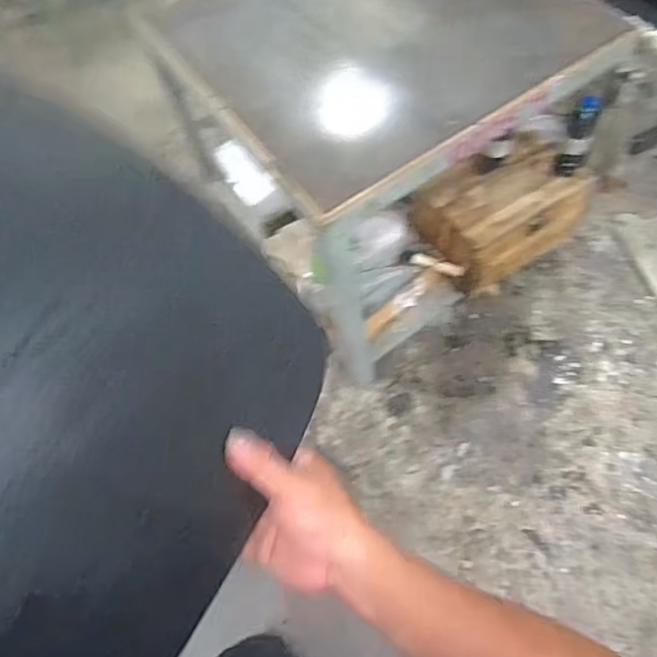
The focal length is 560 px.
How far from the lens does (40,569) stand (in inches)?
14.71

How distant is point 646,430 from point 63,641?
1347mm

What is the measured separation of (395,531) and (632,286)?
0.91 m

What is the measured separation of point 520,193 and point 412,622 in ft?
3.41

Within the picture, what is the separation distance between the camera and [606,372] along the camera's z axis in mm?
1443

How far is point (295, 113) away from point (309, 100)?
4.2cm

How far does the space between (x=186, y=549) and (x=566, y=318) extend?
1.41 metres

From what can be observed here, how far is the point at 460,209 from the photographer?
1246 millimetres

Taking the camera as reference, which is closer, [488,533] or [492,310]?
[488,533]

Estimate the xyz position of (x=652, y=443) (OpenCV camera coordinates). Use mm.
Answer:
(789, 269, 1335)

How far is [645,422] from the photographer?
1380 mm

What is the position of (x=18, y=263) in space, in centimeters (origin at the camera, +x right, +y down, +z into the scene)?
(-18.5, -4.3, 35.4)

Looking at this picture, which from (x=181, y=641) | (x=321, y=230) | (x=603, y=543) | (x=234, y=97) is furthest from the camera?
(x=603, y=543)

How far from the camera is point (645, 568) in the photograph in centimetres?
124.4

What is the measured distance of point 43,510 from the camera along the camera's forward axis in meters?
0.38

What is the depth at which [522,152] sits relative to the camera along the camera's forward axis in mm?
1240

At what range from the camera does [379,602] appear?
0.41 m

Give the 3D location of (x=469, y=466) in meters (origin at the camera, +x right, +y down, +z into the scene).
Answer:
(0.349, 0.323, 1.387)

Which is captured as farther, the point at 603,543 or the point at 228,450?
the point at 603,543

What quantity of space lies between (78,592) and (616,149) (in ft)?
5.18

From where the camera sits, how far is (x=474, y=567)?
1285 millimetres

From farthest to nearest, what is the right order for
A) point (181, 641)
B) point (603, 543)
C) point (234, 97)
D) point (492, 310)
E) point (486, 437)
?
point (492, 310) > point (486, 437) > point (603, 543) > point (234, 97) > point (181, 641)

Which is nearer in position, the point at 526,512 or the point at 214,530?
the point at 214,530
